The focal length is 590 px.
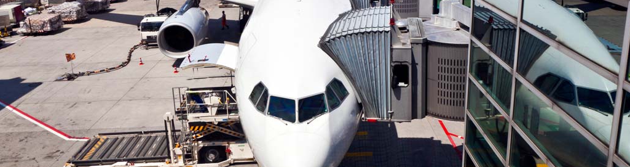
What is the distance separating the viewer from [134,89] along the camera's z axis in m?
25.8

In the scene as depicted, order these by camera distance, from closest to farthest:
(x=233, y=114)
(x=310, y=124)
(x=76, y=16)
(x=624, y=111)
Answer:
(x=624, y=111) < (x=310, y=124) < (x=233, y=114) < (x=76, y=16)

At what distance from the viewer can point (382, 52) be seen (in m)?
13.4

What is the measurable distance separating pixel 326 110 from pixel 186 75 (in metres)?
16.0

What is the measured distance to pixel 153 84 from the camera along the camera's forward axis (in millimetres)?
26397

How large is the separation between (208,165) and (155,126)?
451 centimetres

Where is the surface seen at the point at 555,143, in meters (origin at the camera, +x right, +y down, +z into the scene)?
(2.96, 0.73, 7.24)

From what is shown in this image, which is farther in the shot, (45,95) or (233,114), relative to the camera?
(45,95)

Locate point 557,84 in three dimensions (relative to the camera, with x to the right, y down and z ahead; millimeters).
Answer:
(2957, 8, 7179)

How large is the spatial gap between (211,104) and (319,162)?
246 inches

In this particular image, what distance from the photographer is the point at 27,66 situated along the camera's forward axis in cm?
3016

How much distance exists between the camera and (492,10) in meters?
9.08

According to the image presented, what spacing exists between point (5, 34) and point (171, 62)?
15.1m

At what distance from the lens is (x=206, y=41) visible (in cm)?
3382

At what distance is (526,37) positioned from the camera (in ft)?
25.7

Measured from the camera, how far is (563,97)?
273 inches

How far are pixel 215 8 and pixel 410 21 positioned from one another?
31.1 meters

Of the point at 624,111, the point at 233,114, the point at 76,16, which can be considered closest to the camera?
the point at 624,111

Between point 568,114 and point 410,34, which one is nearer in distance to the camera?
point 568,114

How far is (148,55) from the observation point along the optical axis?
31836 mm

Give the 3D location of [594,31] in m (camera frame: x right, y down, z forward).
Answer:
(3.00, -0.55, 6.30)

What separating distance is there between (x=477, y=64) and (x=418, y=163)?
776 cm

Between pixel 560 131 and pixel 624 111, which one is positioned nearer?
pixel 624 111
